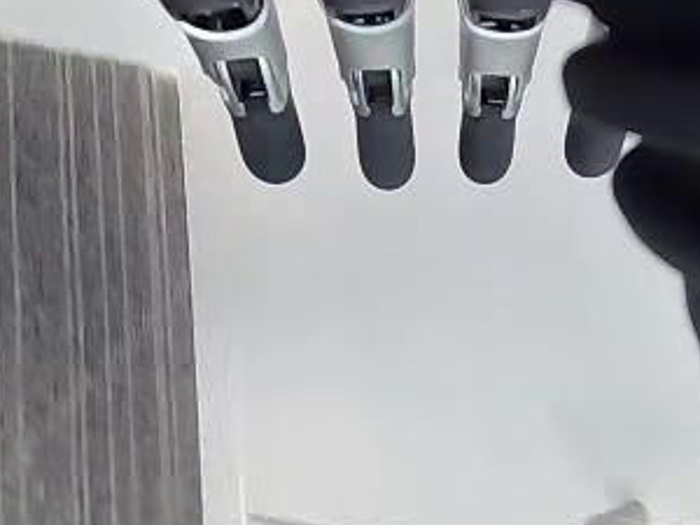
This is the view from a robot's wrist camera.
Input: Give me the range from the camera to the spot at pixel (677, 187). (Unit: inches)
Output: 2.3
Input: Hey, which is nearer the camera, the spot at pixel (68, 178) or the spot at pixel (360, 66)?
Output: spot at pixel (360, 66)
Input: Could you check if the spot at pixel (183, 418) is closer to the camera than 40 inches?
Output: Yes
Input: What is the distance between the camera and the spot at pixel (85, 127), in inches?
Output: 26.6
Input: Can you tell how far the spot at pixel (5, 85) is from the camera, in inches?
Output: 25.6
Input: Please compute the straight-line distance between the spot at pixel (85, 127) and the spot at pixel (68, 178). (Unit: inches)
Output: 1.9
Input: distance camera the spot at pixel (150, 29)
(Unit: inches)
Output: 27.9
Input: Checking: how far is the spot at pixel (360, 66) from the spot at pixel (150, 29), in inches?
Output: 23.3
